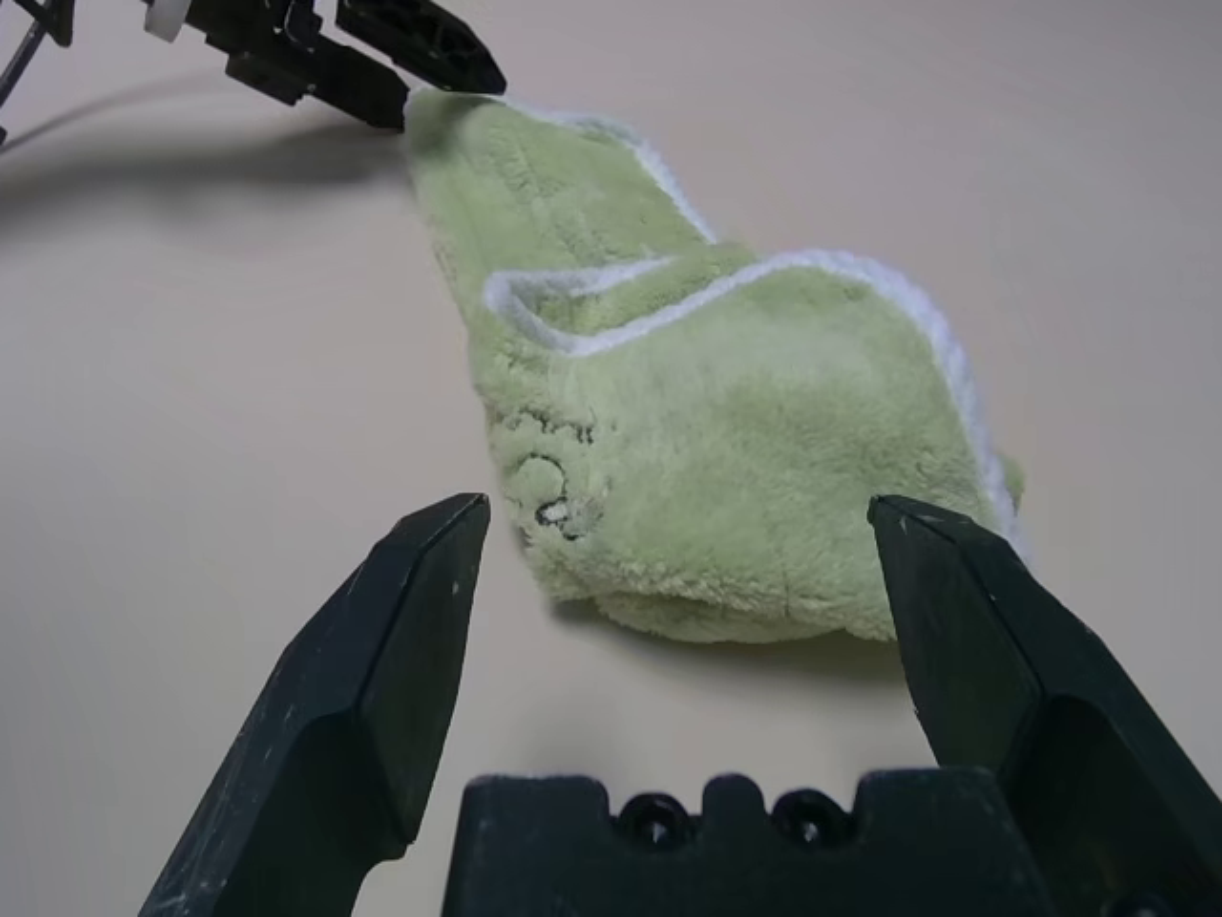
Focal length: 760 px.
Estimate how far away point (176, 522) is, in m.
0.199
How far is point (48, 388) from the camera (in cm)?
22.6
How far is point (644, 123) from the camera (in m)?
0.407
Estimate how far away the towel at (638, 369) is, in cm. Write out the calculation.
Physical size ≈ 12.4 cm
Edge pixels: (487, 414), (918, 288)
Apparent size = √((918 − 487)² + (414 − 288)²) = 449 px
Depth = focal length × physical size ÷ apparent size = 760 × 12.4 ÷ 449 = 21.0 cm
